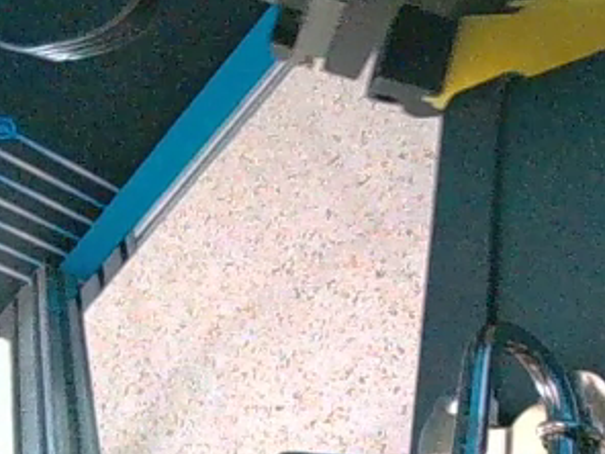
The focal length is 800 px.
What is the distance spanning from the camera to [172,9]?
1.890 ft

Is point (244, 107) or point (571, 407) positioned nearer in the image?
point (571, 407)

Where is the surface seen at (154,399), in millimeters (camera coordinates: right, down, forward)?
(-85, 100, 460)

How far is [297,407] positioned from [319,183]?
0.126 meters

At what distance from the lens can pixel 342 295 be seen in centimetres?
37.8

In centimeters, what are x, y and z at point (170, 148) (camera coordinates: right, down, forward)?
(-9.9, -5.8, 62.1)

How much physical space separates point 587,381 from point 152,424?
36.0 cm

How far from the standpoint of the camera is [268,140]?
49.0 centimetres

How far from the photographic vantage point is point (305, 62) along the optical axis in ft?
0.626

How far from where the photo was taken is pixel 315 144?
1.487 ft

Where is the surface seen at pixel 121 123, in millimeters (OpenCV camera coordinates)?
(-134, -76, 617)

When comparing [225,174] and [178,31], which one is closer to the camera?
[225,174]

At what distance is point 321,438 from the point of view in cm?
34.6

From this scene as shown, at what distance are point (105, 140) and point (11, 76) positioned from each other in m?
0.079

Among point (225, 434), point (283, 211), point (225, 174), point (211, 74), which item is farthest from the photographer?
point (211, 74)

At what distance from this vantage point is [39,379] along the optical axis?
0.580m

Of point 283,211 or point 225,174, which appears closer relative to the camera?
point 283,211

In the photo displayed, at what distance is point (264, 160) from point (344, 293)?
13.4 cm

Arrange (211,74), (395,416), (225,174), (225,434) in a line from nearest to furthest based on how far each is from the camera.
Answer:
1. (395,416)
2. (225,434)
3. (225,174)
4. (211,74)

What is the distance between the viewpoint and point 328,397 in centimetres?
35.5

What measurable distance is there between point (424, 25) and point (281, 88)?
33.1cm

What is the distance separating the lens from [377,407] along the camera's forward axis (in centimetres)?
33.1

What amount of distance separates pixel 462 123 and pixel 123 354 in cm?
37.5
